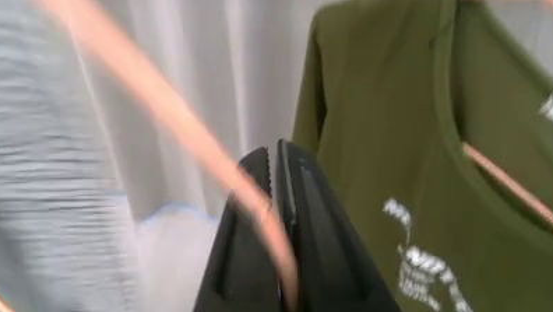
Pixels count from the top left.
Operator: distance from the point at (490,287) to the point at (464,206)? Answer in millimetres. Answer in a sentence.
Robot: The point at (490,287) and the point at (464,206) are 69 millimeters apart.
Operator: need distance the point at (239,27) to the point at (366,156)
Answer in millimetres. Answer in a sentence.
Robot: The distance of the point at (239,27) from the point at (366,156) is about 643 millimeters.
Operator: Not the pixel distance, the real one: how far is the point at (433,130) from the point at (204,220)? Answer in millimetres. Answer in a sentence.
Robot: Measured point to point, the point at (433,130) and the point at (204,220) are 1205 millimeters apart.
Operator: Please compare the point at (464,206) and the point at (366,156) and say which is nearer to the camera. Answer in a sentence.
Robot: Weighing the point at (464,206) against the point at (366,156) for camera distance, the nearer is the point at (464,206).
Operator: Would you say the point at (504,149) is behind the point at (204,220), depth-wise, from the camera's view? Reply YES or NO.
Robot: NO
